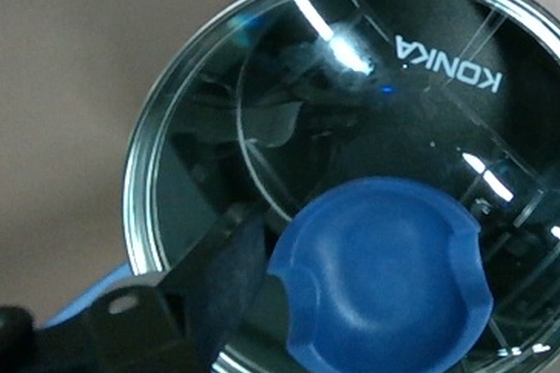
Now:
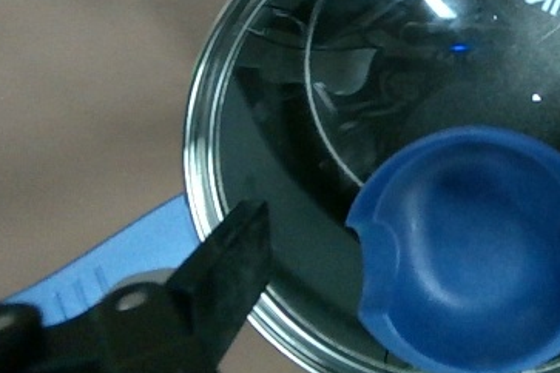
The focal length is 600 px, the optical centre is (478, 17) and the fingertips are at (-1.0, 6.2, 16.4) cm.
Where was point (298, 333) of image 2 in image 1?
[241, 372]
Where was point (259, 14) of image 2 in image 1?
[189, 83]
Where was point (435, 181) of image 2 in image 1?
[343, 226]
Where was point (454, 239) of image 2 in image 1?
[365, 274]
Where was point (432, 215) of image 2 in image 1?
[344, 255]
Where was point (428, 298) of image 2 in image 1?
[348, 326]
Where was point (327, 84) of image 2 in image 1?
[259, 138]
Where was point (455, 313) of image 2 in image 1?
[373, 336]
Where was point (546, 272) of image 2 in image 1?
[445, 292]
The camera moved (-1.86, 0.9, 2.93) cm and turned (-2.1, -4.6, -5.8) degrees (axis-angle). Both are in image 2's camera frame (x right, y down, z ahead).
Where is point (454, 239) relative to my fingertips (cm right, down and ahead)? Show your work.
Match in image 1: (365, 274)
Lens distortion: small
With the camera's turn undone = (365, 274) rotated by (2.1, 4.6, 5.8) degrees = (392, 235)
Disparity in x = 392 - 454 = -62 px
Pixels from centre = 392 - 478 = -86 px
Depth = (focal length · move right - pixels from centre · move ahead) / disparity = (600 · (-1.86) - (-86) · 2.93) / (-62) = (-1116 - (-251.98)) / (-62) = -864.02 / (-62) = 13.9 cm
Right of the camera = (x - centre x) · depth / focal length = (454 - 478) · 13.9 / 600 = -0.6 cm
Down from the camera = (y - centre y) · depth / focal length = (239 - 17) · 13.9 / 600 = 5.1 cm
Offset = (right, down, depth) - fingertips = (-0.6, 5.1, 13.9) - (-1.0, 6.2, 16.4) = (0.4, -1.1, -2.5) cm
Is that point where the fingertips would close? maybe
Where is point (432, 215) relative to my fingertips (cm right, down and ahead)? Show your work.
Match in image 1: (344, 255)
Lens distortion: small
With the camera's turn undone = (344, 255) rotated by (2.1, 4.6, 5.8) degrees = (374, 215)
Disparity in x = 374 - 432 = -58 px
Pixels from centre = 374 - 478 = -104 px
Depth = (focal length · move right - pixels from centre · move ahead) / disparity = (600 · (-1.86) - (-104) · 2.93) / (-58) = (-1116 - (-304.72)) / (-58) = -811.28 / (-58) = 14.0 cm
Right of the camera = (x - centre x) · depth / focal length = (432 - 478) · 14.0 / 600 = -1.1 cm
Down from the camera = (y - centre y) · depth / focal length = (215 - 17) · 14.0 / 600 = 4.6 cm
Offset = (right, down, depth) - fingertips = (-1.1, 4.6, 14.0) - (-1.0, 6.2, 16.4) = (-0.1, -1.6, -2.4) cm
Is that point where the fingertips would close? maybe
